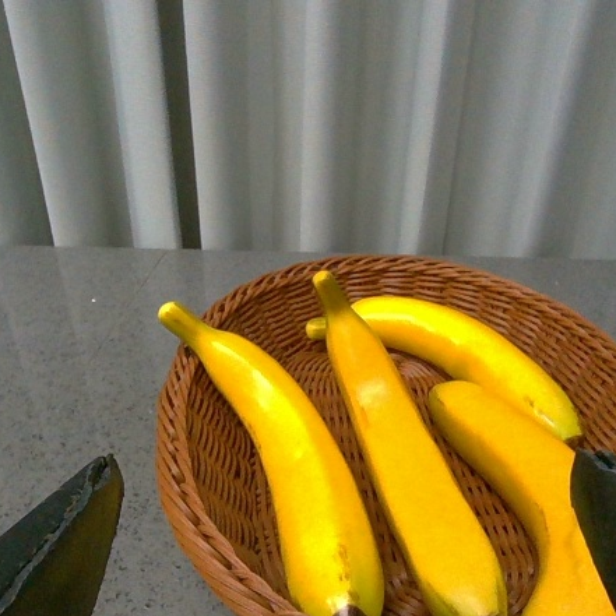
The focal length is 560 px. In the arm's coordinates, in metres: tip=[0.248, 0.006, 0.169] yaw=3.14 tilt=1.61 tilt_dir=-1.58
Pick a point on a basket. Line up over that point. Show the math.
Basket: pixel (214, 489)
Spot straight below the gripper: below the image
Gap right in the image ~ -0.044 m
Gap up in the image ~ 0.123 m
Image right, in the arm's axes = (cos(yaw), sin(yaw)) = (cos(3.14), sin(3.14)) = (-1.000, 0.002)
Image up, in the arm's axes = (-sin(yaw), cos(yaw)) = (-0.002, -1.000)
Move = gap right * image right + gap up * image up = -0.044 * (-1.000, 0.002) + 0.123 * (-0.002, -1.000) = (0.044, -0.123) m
Target = tip + move = (0.248, 0.006) + (0.044, -0.123) = (0.292, -0.117) m
Length of the move = sqrt(0.044**2 + (-0.123)**2) = 0.131 m
Lined up before moving (within 0.02 m)? 0.131 >= 0.02, so no
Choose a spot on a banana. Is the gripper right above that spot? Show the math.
Banana: pixel (328, 545)
Spot straight below the gripper: below the image
Gap right in the image ~ 0.008 m
Gap up in the image ~ 0.079 m
Image right, in the arm's axes = (cos(yaw), sin(yaw)) = (cos(3.14), sin(3.14)) = (-1.000, 0.002)
Image up, in the arm's axes = (-sin(yaw), cos(yaw)) = (-0.002, -1.000)
Move = gap right * image right + gap up * image up = 0.008 * (-1.000, 0.002) + 0.079 * (-0.002, -1.000) = (-0.008, -0.079) m
Target = tip + move = (0.248, 0.006) + (-0.008, -0.079) = (0.240, -0.073) m
Length of the move = sqrt((-0.008)**2 + (-0.079)**2) = 0.079 m
Lined up (within 0.02 m)? 0.079 >= 0.02, so no
